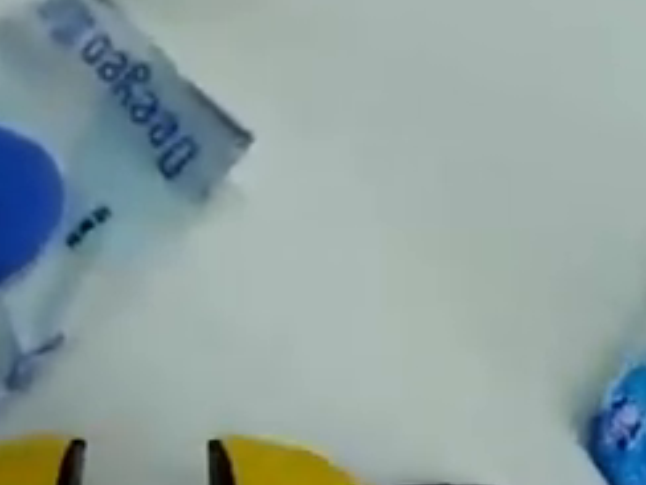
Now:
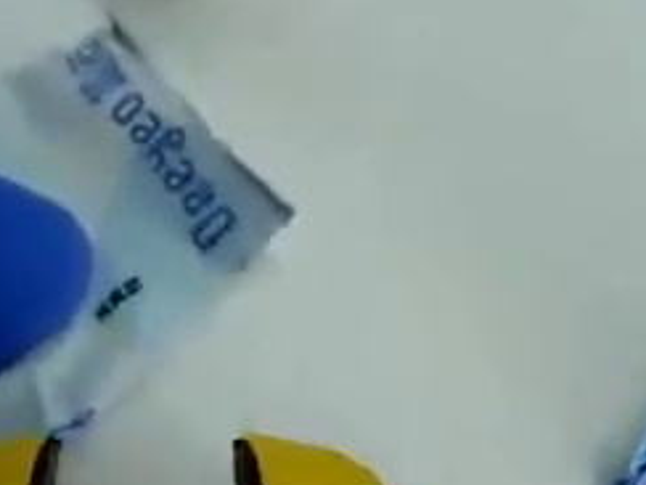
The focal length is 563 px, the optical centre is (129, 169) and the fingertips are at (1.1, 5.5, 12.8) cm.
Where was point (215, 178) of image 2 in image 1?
[179, 110]
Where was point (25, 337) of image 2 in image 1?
out of view
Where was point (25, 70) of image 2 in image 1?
[2, 21]
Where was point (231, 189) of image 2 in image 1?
[194, 120]
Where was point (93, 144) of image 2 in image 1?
[65, 84]
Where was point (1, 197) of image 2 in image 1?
out of view
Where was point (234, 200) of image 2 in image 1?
[197, 130]
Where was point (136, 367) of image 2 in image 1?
[105, 293]
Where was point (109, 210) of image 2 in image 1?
[79, 144]
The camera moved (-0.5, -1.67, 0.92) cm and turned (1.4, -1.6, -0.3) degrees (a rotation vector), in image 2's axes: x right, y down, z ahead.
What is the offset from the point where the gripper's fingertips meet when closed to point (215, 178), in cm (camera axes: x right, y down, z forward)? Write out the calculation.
Same point in image 1: (179, 110)
Lens distortion: small
Corrected for the turn = (179, 110) rotated by (-1.4, 1.6, 0.3) degrees = (195, 124)
Disparity in y = 124 - 178 = -54 px
Pixels from centre = 124 - 169 = -45 px
Depth = (focal length · move down - pixels from centre · move ahead) / disparity = (563 · (-1.67) - (-45) · 0.92) / (-54) = (-940.21 - (-41.4)) / (-54) = -898.81 / (-54) = 16.6 cm
Right of the camera = (x - centre x) · depth / focal length = (215 - 129) · 16.6 / 563 = 2.5 cm
Down from the camera = (y - centre y) · depth / focal length = (178 - 169) · 16.6 / 563 = 0.3 cm
Offset = (right, down, depth) - fingertips = (2.5, 0.3, 16.6) - (1.1, 5.5, 12.8) = (1.4, -5.2, 3.8) cm
Between the fingers? no
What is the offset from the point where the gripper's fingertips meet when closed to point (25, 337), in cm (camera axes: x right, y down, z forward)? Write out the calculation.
Same point in image 1: out of view, so can't triangulate
Depth by eye ≈ 16.8 cm
Right of the camera ≈ -3.2 cm
Down from the camera ≈ 5.3 cm
Offset = (right, down, depth) - fingertips = (-3.2, 5.3, 16.8) - (1.1, 5.5, 12.8) = (-4.3, -0.2, 4.0) cm
Between the fingers? no
